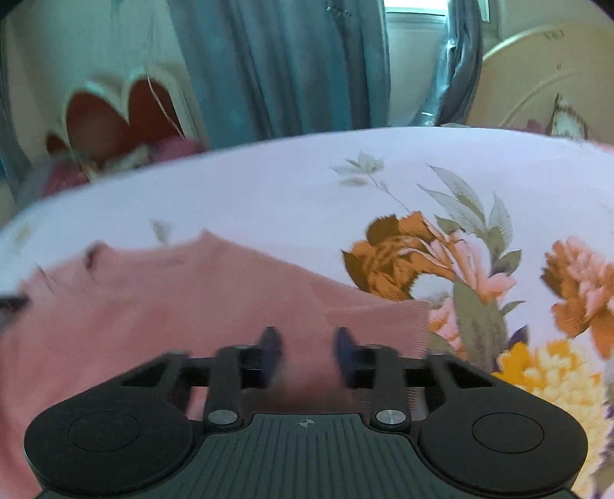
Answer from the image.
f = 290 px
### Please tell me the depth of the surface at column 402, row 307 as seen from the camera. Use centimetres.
16.6 cm.

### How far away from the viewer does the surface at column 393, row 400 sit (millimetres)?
63 mm.

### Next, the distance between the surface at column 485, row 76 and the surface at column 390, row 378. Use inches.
46.9 in.

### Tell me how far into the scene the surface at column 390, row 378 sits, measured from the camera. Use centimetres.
7.5 cm.

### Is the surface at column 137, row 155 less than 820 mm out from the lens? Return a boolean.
False

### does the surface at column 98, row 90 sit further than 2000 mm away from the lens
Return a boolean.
False

